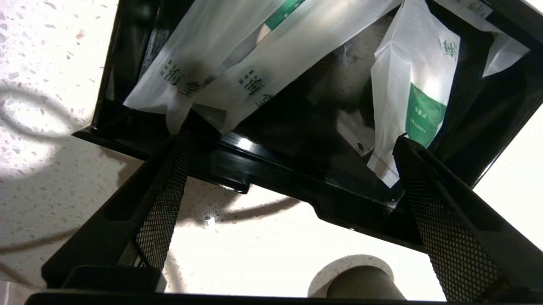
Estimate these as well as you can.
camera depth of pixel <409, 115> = 14.9 cm
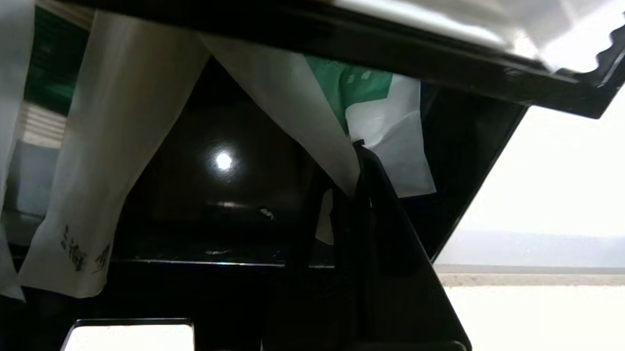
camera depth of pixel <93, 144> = 11.7 cm
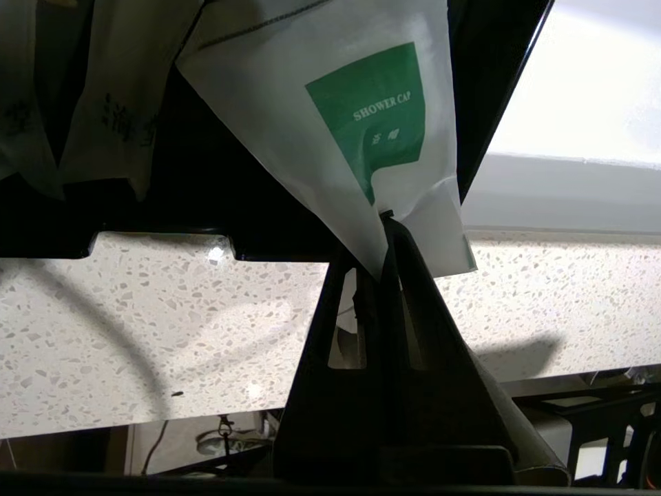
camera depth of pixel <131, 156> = 13.5 cm
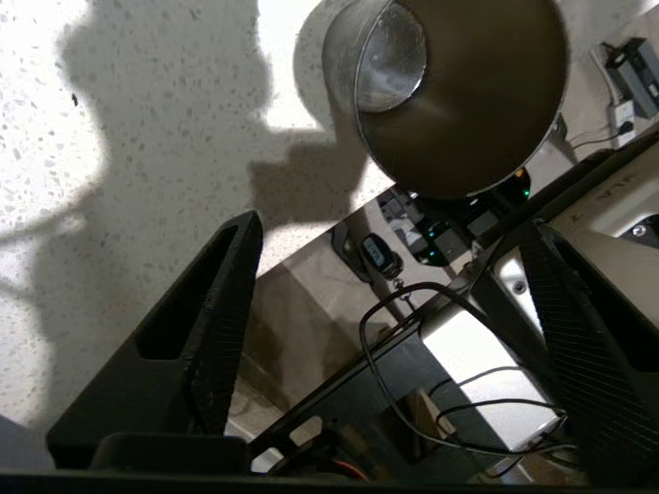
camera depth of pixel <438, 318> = 37.2 cm
